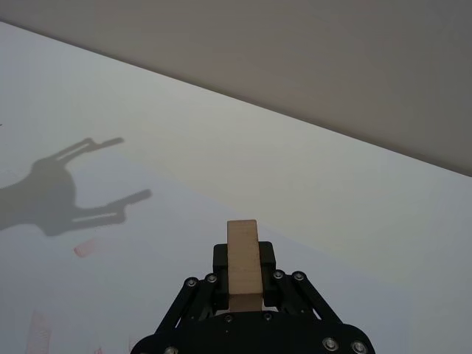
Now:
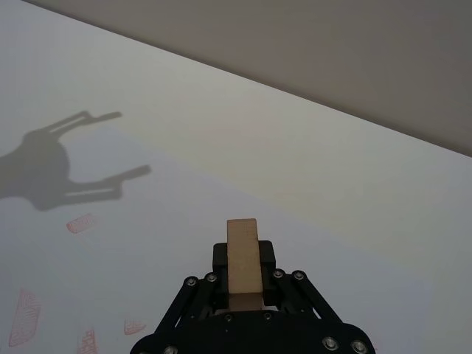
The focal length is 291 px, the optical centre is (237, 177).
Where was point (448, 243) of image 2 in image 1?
[433, 257]
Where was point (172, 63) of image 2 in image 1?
[171, 88]
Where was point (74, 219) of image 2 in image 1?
[81, 243]
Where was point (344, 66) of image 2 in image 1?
[333, 88]
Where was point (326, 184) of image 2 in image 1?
[317, 203]
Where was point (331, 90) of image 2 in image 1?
[321, 111]
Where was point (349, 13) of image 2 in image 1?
[334, 41]
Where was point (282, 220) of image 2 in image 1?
[275, 239]
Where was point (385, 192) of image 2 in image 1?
[373, 209]
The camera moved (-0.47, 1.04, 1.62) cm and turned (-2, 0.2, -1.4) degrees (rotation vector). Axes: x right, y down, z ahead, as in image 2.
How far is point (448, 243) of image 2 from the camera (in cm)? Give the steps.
Match in image 1: (433, 257)
Lens distortion: small
Without the rotation = (433, 257) rotated by (2, -0.2, 1.4) degrees = (428, 251)
Shift in x = 428 − 448 = -20 px
Pixels from centre = 428 − 237 = 191 px
Depth = (focal length × move right − pixels from centre × move ahead) ÷ shift = (291 × (-0.47) − 191 × 1.62) ÷ (-20) = (-136.77 − 309.42) ÷ (-20) = -446.19 ÷ (-20) = 22.3 cm
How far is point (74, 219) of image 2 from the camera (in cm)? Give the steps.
Match in image 1: (81, 243)
Lens distortion: small
Without the rotation = (81, 243) rotated by (2, -0.2, 1.4) degrees = (79, 229)
Shift in y = 229 − 219 = 10 px
Pixels from centre = 229 − 177 = 52 px
Depth = (focal length × move down − pixels from centre × move ahead) ÷ shift = (291 × 1.04 − 52 × 1.62) ÷ 10 = (302.64 − 84.24) ÷ 10 = 218.4 ÷ 10 = 21.8 cm
